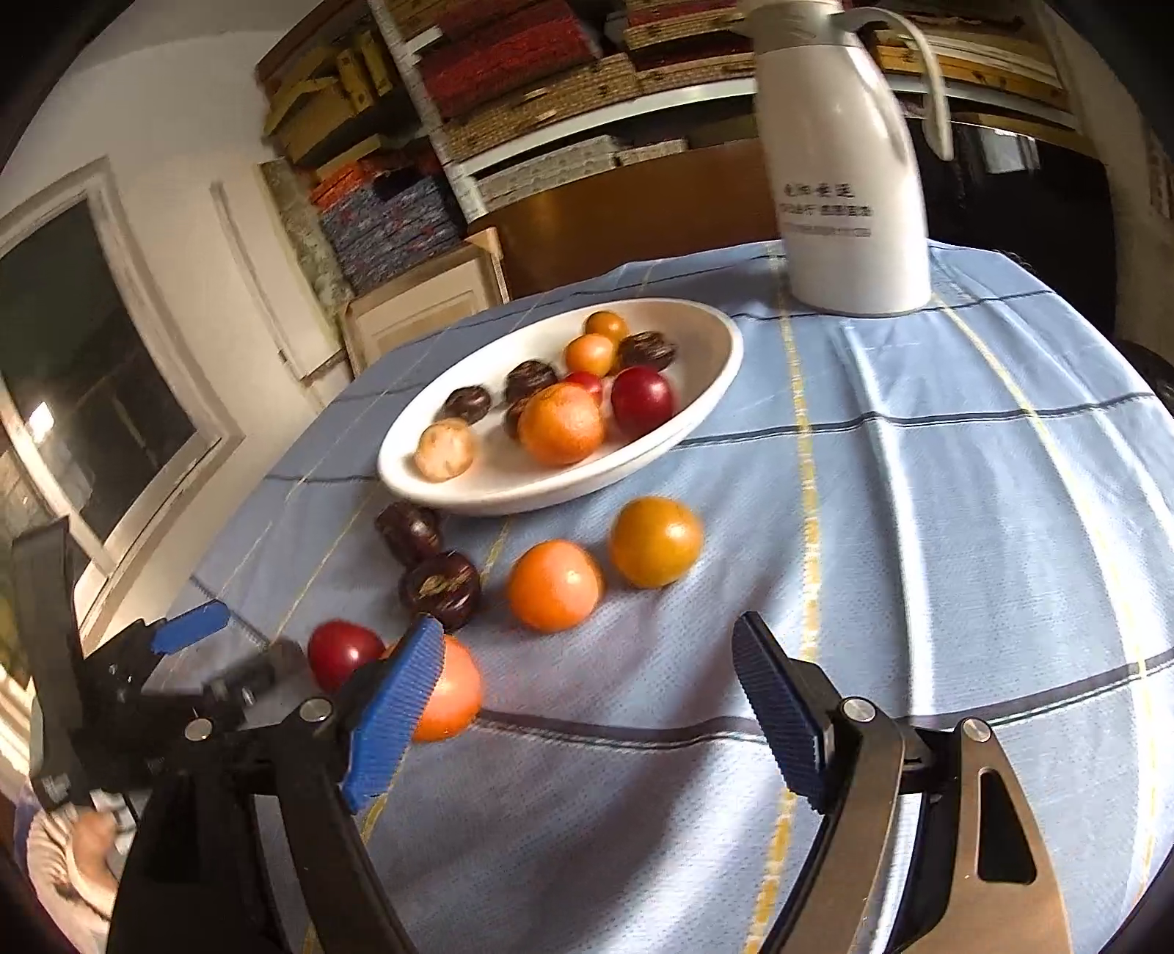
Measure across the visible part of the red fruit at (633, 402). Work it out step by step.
True size ~ 3.4 cm
Edges: (612, 413), (669, 385)
Size in pixels = sqrt((669 - 612)**2 + (413 - 385)**2) = 64 px
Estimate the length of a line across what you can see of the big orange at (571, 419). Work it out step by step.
True size ~ 4.5 cm
Edges: (525, 447), (596, 404)
Size in pixels = sqrt((596 - 525)**2 + (447 - 404)**2) = 83 px
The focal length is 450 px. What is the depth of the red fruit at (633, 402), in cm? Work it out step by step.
Depth = focal length * true size / size in pixels = 450 * 3.4 / 64 = 23.9 cm
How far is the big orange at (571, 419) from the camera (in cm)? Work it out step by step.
Depth = focal length * true size / size in pixels = 450 * 4.5 / 83 = 24.4 cm
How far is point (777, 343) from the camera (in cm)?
30.5
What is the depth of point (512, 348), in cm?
39.3
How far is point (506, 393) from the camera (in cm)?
33.5
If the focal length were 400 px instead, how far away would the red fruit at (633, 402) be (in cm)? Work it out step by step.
Depth = focal length * true size / size in pixels = 400 * 3.4 / 64 = 21.2 cm
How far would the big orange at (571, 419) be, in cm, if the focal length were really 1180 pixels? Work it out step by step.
Depth = focal length * true size / size in pixels = 1180 * 4.5 / 83 = 64.0 cm
